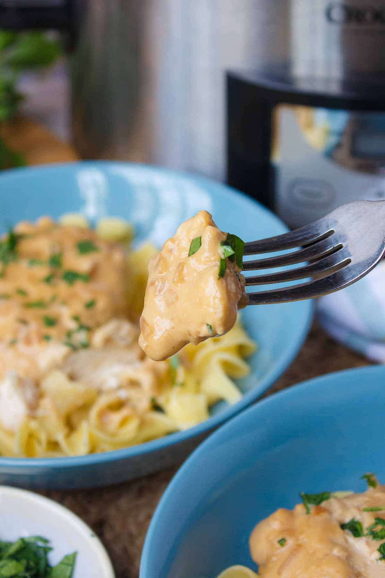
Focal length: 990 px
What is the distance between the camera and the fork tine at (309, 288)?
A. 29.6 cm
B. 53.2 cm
A.
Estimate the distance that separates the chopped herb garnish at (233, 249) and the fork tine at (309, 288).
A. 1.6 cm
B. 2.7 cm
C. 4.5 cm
B.
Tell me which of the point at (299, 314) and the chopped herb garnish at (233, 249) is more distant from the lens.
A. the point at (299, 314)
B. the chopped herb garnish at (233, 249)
A.
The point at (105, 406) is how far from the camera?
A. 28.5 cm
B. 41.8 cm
B.
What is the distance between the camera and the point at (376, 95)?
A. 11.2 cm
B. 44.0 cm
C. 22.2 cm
B.
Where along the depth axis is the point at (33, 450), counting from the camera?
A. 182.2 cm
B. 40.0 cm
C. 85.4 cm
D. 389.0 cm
B.
